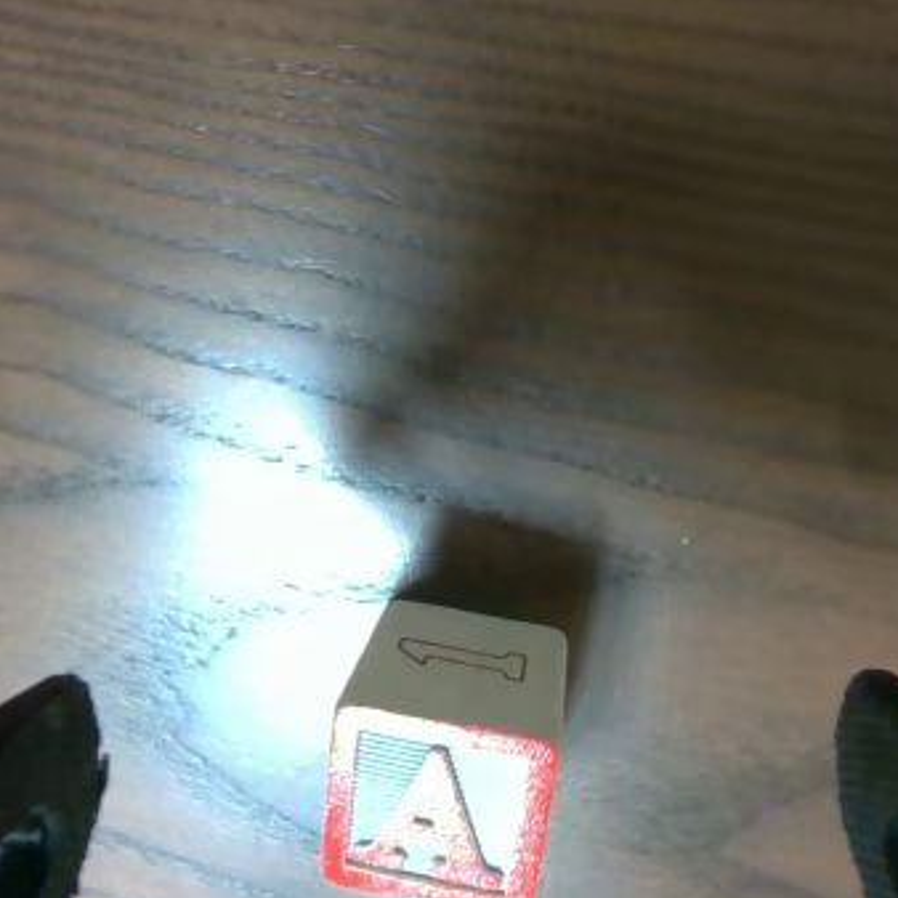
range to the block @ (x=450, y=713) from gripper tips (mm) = 17
